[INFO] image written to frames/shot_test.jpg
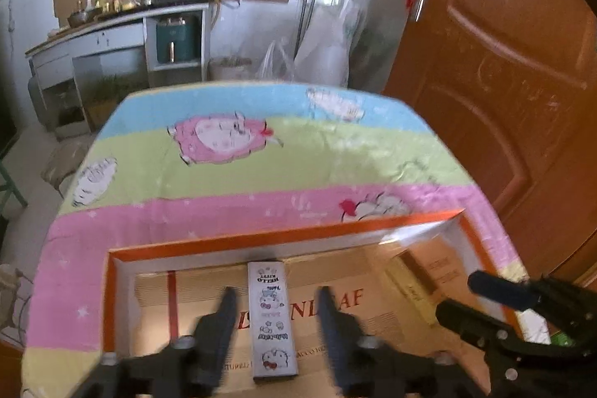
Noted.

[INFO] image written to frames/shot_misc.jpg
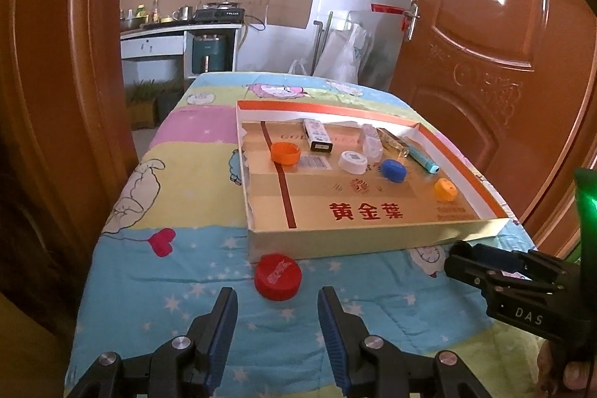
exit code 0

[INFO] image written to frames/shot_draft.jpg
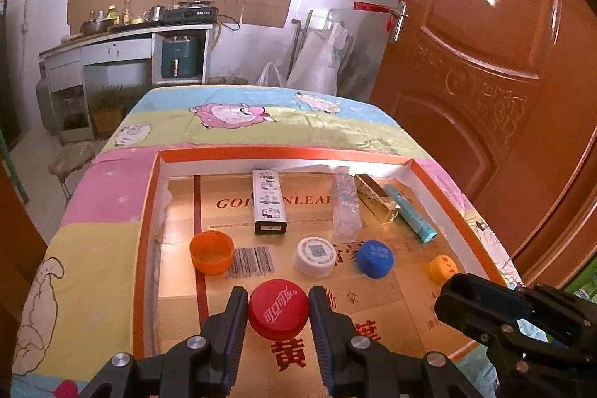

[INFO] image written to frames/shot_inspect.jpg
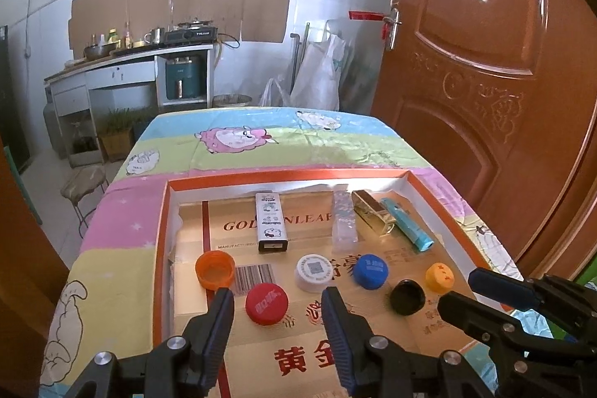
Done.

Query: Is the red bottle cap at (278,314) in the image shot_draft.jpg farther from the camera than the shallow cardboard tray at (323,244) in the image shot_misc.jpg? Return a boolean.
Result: false
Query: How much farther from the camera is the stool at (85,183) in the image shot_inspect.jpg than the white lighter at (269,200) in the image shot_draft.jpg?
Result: 67.6 centimetres
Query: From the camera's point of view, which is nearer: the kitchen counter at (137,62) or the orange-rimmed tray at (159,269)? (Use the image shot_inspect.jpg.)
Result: the orange-rimmed tray
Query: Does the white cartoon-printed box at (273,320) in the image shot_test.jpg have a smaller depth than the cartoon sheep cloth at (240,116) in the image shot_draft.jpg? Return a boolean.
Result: true
